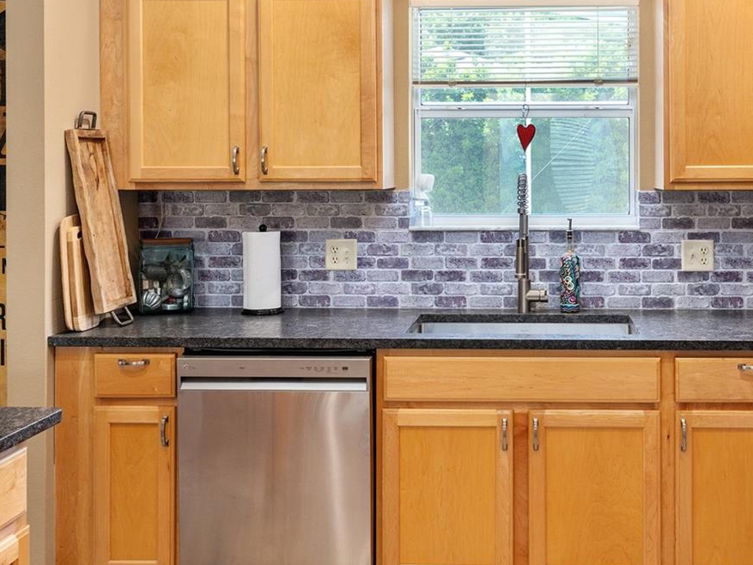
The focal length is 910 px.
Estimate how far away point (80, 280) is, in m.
3.052
